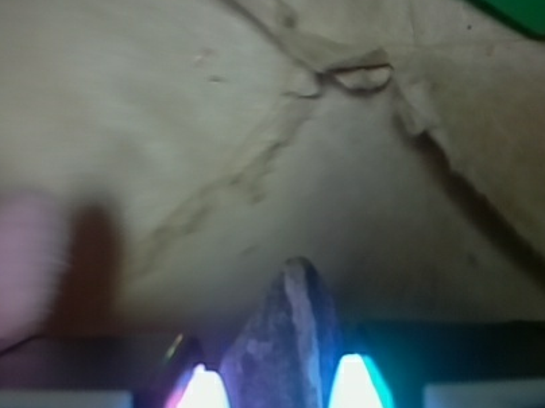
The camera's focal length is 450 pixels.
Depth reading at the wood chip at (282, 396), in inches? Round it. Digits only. 3
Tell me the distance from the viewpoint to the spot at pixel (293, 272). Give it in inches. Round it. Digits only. 3
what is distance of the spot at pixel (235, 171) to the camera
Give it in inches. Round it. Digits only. 3
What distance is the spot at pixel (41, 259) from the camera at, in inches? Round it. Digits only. 3
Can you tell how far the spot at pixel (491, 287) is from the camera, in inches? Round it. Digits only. 3
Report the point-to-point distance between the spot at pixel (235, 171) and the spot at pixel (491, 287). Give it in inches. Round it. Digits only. 2
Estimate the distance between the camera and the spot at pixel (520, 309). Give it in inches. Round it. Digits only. 3
